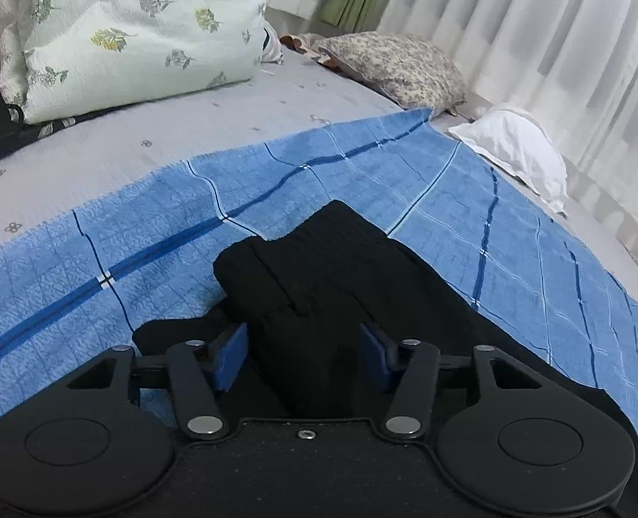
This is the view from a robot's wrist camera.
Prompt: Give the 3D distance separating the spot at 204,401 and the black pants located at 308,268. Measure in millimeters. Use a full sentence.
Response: The distance of the spot at 204,401 from the black pants located at 308,268 is about 130 millimeters.

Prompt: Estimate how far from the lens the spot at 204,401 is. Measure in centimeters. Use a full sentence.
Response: Relative to the camera, the spot at 204,401 sits at a depth of 6.9 centimeters.

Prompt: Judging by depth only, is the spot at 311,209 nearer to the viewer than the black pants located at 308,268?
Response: Nope.

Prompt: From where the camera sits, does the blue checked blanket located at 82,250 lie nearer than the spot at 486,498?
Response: Nope.

